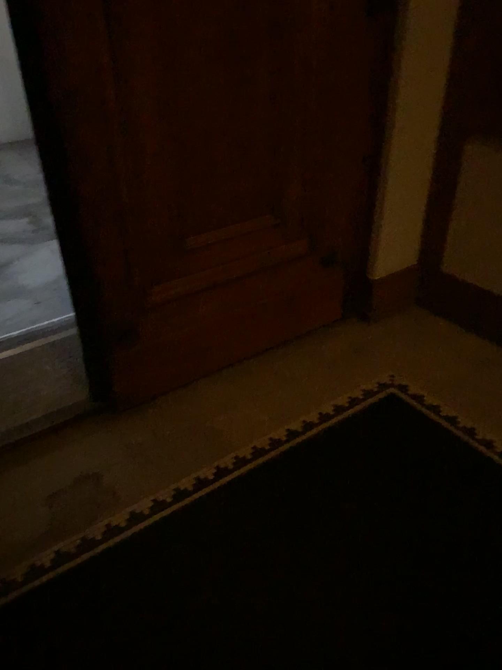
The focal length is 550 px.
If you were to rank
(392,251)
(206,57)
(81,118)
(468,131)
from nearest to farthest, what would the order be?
1. (81,118)
2. (206,57)
3. (468,131)
4. (392,251)

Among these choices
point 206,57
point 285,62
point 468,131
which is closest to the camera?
point 206,57

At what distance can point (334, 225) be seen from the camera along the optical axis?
240cm

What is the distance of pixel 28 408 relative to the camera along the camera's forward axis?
2.16m

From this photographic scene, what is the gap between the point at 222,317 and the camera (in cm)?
226

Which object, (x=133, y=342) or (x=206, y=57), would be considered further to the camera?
(x=133, y=342)

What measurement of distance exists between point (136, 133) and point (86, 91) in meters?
0.19

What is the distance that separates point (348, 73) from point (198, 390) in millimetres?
1352

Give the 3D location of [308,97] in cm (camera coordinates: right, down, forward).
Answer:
(21, -84, 202)

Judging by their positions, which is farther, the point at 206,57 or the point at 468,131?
the point at 468,131

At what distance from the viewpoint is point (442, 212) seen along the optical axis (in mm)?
2547

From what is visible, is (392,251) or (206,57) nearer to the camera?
(206,57)

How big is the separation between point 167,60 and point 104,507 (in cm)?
140

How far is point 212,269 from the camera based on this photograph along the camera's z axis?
2129 millimetres

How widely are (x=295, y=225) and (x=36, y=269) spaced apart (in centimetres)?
330

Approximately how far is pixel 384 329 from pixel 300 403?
0.68 m

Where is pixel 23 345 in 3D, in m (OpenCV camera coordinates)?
(-1.08, 0.08, 2.64)

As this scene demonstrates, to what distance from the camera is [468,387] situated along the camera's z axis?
2264 millimetres

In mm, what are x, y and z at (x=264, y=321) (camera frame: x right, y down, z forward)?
(62, -25, 2408)

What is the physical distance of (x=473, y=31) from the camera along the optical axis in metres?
2.17

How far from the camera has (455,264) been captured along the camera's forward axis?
103 inches

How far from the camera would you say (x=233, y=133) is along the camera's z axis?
1.93m

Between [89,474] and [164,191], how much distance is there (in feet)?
3.26
